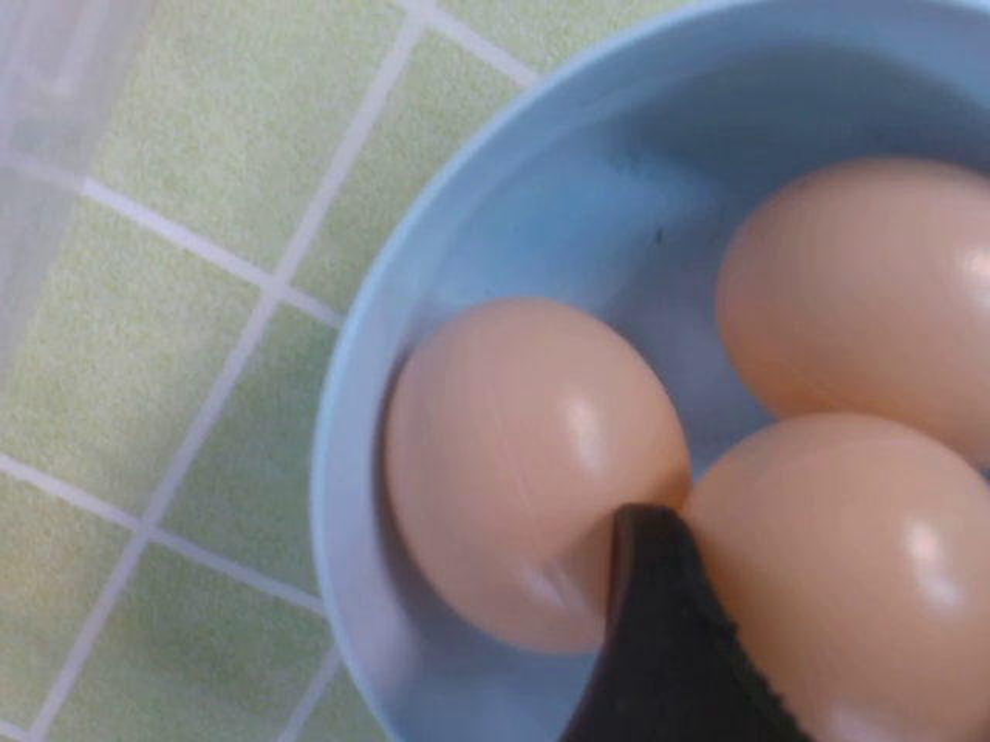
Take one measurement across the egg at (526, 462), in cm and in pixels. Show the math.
Real span ~ 4.3 cm
Edge pixels: (444, 598), (608, 328)
Span in the image = sqrt((608 - 444)**2 + (598 - 328)**2) = 316 px
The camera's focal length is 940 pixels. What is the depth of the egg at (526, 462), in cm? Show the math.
Distance from the camera = focal length * real span / span in the image = 940 * 4.3 / 316 = 12.8 cm
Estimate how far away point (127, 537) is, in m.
0.163
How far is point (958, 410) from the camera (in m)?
0.113
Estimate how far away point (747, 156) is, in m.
0.139
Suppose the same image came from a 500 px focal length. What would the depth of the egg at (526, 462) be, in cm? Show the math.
Distance from the camera = focal length * real span / span in the image = 500 * 4.3 / 316 = 6.8 cm
